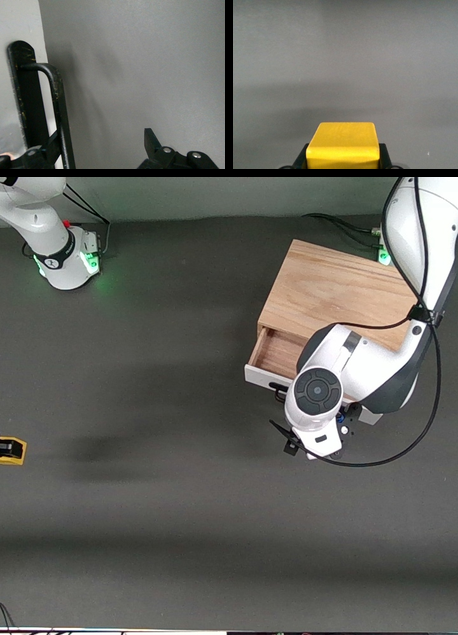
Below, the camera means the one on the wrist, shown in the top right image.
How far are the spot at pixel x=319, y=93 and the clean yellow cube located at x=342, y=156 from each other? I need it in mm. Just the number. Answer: 260
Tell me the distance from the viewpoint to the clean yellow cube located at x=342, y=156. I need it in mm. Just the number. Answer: 125
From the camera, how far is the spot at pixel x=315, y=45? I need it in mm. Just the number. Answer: 361
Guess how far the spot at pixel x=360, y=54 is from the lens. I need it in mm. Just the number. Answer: 362
